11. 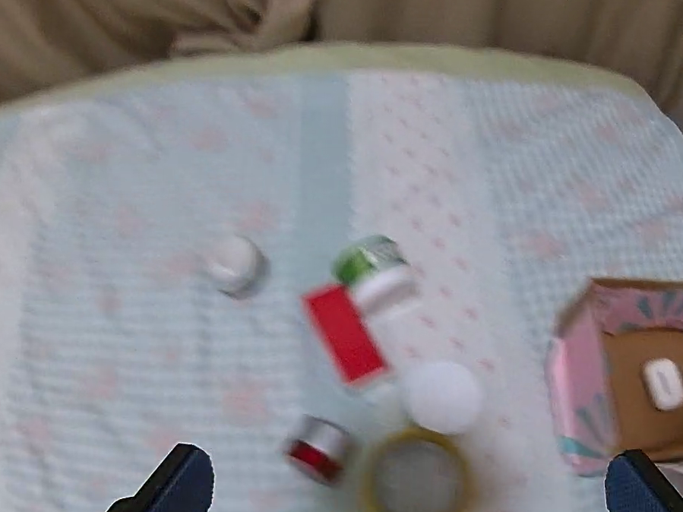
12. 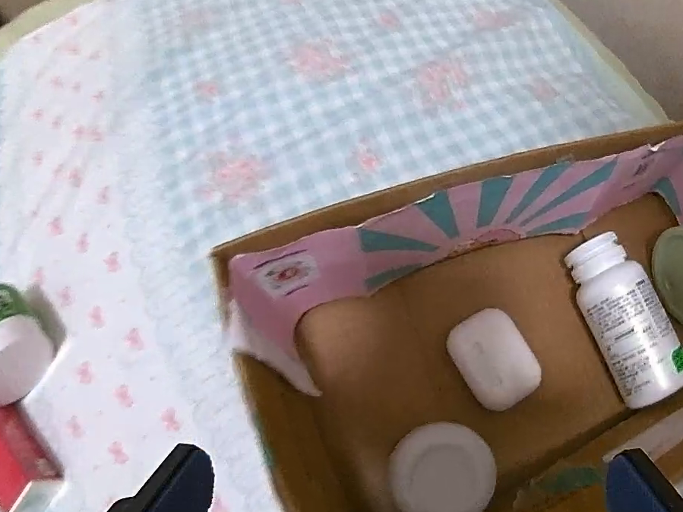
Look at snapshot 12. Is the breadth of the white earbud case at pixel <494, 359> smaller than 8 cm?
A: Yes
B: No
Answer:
A
